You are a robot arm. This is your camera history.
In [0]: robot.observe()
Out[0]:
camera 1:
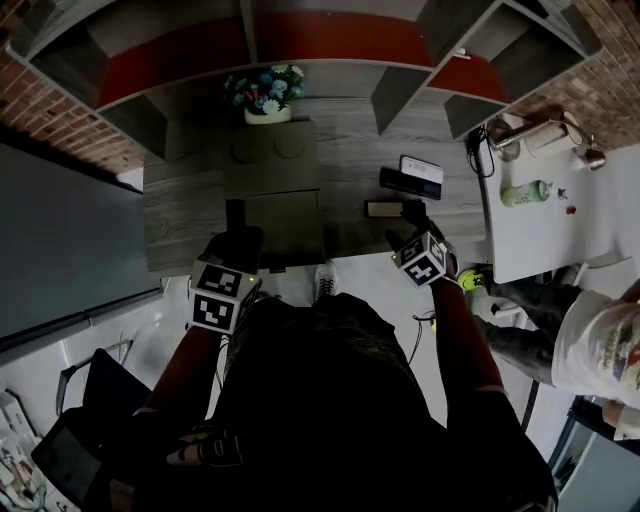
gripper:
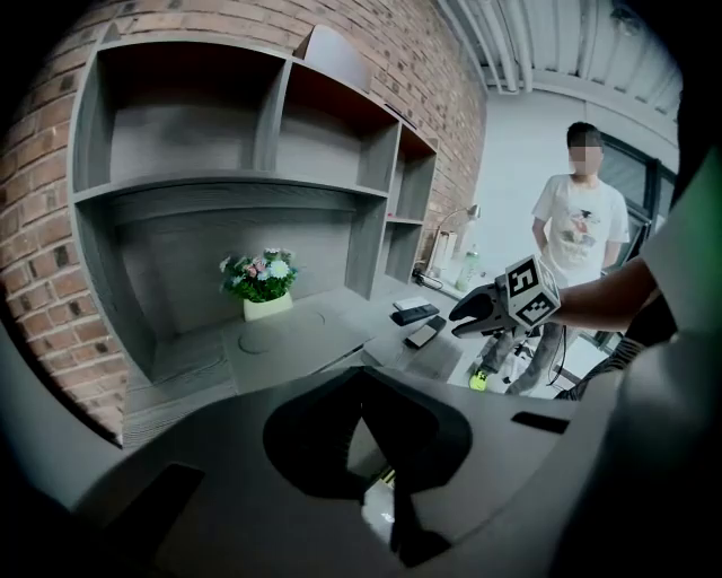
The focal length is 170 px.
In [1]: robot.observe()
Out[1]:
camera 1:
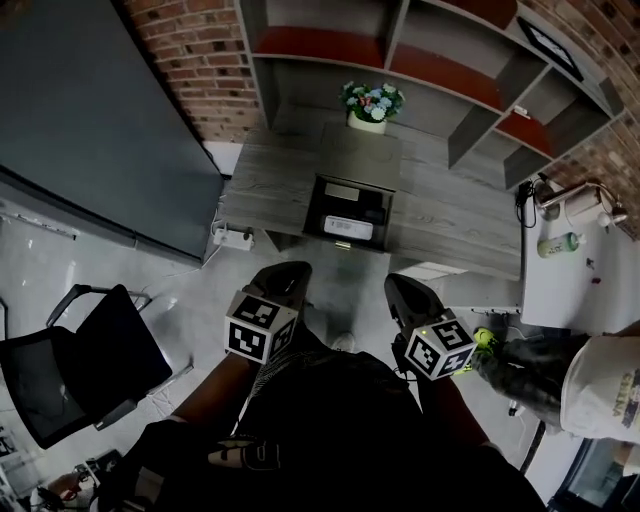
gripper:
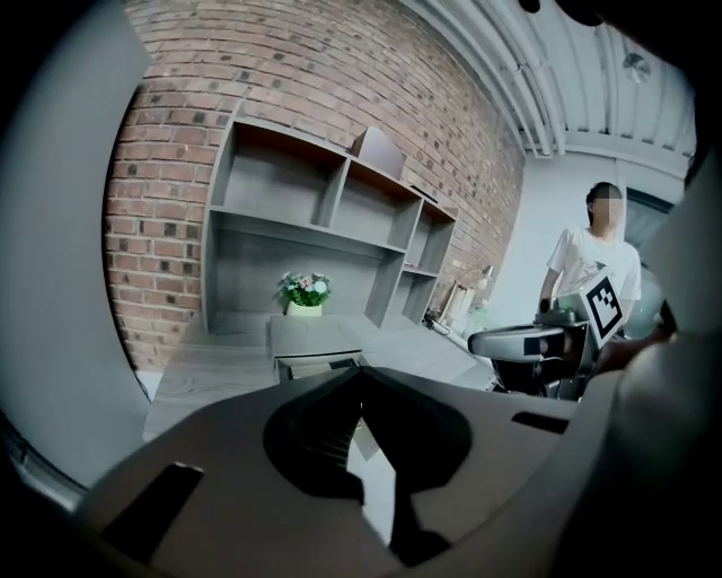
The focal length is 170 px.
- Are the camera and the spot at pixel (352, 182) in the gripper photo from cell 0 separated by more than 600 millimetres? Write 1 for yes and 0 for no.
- 0
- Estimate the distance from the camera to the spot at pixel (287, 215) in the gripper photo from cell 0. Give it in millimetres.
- 391 millimetres.
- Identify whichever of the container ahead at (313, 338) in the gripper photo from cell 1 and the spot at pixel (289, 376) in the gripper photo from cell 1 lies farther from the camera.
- The container ahead at (313, 338) in the gripper photo from cell 1.
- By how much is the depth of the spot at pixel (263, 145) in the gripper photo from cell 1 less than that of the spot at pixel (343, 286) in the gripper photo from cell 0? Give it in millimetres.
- 288 millimetres.
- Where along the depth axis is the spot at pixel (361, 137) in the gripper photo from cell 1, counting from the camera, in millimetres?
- 414 millimetres.
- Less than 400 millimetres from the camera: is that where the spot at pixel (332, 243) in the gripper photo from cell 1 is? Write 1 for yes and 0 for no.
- 0
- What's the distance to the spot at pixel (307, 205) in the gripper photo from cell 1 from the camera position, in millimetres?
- 516 millimetres.
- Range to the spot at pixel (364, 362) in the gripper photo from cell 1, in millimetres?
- 442 millimetres.
